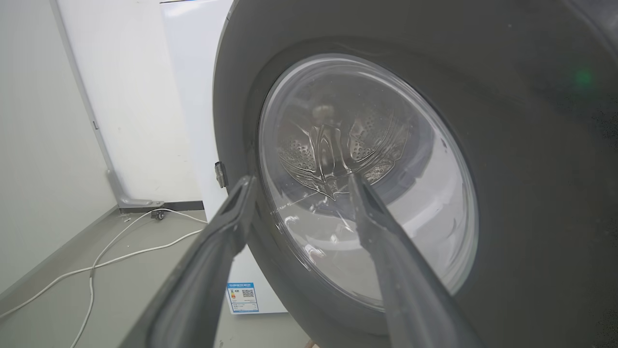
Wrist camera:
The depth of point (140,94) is 0.950 m.
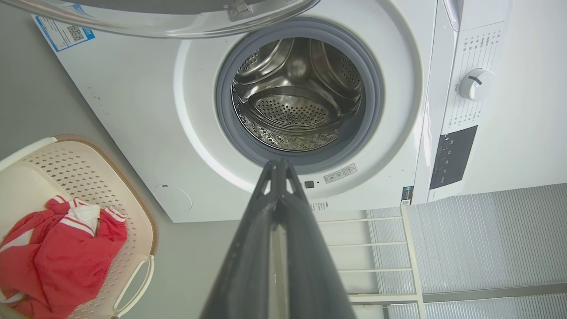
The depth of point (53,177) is 0.403 m.
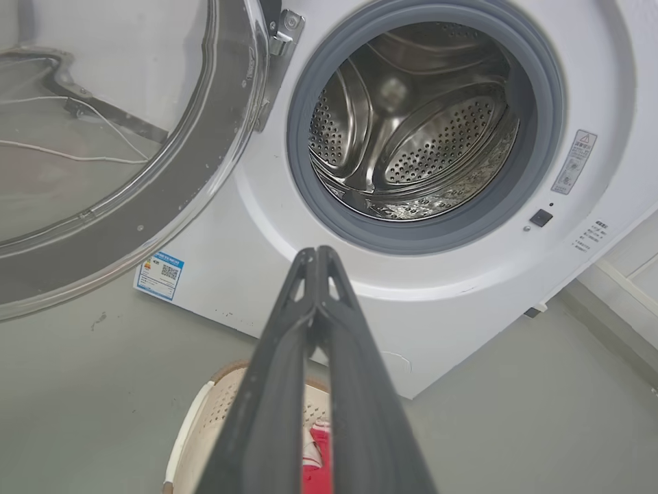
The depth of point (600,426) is 1.009 m.
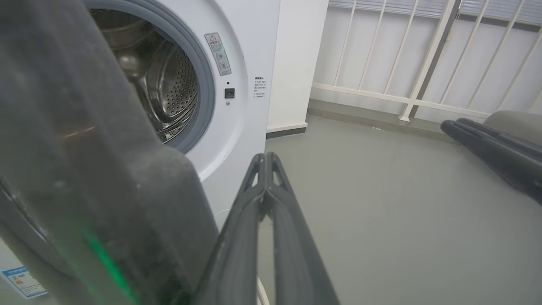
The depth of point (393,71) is 1.646 m.
